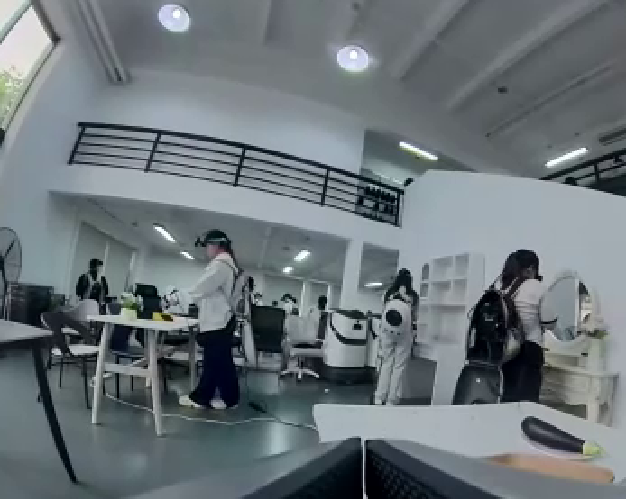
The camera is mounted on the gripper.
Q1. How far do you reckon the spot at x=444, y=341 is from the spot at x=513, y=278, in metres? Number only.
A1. 1.71

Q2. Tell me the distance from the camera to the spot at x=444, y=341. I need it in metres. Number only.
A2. 2.77

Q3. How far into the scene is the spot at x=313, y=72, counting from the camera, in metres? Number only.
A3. 5.12

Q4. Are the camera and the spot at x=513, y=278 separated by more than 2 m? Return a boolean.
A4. false

